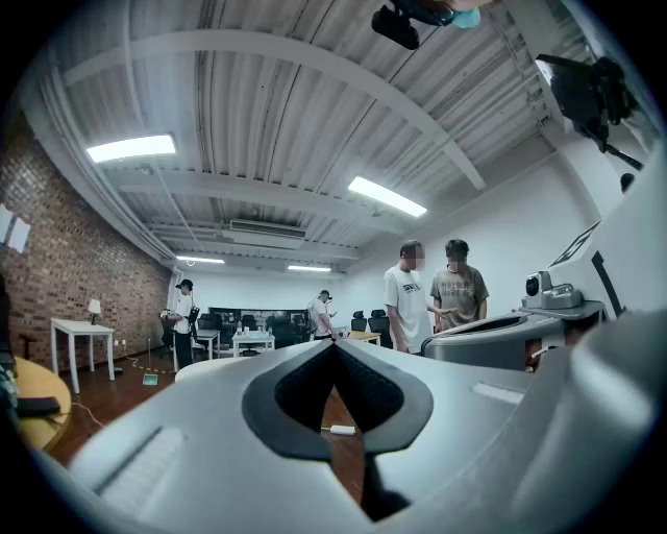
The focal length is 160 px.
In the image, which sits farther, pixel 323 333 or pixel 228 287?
pixel 228 287

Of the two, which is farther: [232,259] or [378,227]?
[232,259]

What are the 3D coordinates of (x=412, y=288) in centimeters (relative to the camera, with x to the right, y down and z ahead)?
(66.8, 21.3, 123.4)

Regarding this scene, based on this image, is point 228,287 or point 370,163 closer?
point 370,163

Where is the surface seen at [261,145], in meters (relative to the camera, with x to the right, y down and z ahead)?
(-0.859, -1.409, 1.520)

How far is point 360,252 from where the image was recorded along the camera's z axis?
4.58 metres

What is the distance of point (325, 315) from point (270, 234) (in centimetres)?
180.9

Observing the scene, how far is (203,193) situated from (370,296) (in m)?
4.22

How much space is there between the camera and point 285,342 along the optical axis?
3.27 meters

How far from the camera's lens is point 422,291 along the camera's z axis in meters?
1.28

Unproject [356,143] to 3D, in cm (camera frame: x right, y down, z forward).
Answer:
(28.3, -141.7, 158.0)

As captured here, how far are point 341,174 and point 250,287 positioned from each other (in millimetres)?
4251

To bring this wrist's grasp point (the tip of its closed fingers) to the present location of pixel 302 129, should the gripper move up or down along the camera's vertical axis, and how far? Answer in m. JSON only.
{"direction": "up", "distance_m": 1.508}

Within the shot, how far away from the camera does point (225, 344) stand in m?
3.98

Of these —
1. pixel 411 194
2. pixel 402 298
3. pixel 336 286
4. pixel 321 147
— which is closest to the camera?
pixel 402 298

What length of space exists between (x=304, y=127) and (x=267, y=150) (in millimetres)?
561

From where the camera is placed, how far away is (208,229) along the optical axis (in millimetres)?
2490

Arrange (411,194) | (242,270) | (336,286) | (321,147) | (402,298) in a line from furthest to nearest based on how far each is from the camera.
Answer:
(336,286), (242,270), (411,194), (321,147), (402,298)

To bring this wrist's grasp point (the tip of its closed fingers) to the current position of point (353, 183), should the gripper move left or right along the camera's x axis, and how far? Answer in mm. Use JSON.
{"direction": "right", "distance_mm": 199}

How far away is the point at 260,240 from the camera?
3045mm

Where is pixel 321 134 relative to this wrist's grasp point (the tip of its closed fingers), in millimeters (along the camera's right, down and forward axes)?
(-135, -1494, 1346)

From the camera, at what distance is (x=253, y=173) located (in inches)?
73.07

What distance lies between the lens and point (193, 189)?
61.05 inches

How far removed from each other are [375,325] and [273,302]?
3.24 metres

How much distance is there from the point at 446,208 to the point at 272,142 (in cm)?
284.9

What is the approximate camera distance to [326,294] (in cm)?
289.2

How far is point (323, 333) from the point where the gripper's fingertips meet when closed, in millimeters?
2653
